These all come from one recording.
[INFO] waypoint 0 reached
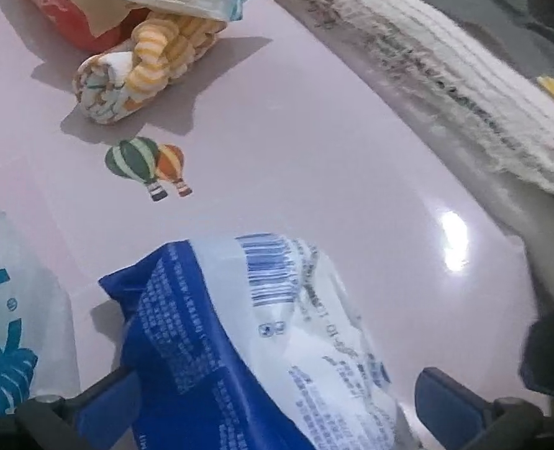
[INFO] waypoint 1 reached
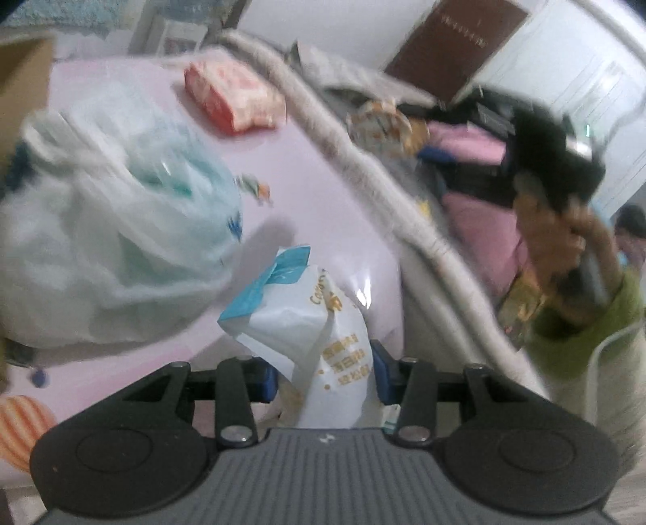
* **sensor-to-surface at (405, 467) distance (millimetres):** 49
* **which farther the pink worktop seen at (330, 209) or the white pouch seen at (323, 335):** pink worktop
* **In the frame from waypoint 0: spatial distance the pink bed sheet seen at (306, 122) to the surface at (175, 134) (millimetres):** 75
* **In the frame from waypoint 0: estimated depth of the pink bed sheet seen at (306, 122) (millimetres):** 262
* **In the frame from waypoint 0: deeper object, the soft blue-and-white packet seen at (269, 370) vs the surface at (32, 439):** soft blue-and-white packet seen at (269, 370)
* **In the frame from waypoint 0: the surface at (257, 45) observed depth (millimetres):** 298
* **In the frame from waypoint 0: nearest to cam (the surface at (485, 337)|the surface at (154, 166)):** surface at (485, 337)
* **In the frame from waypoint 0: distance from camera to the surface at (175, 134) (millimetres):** 251
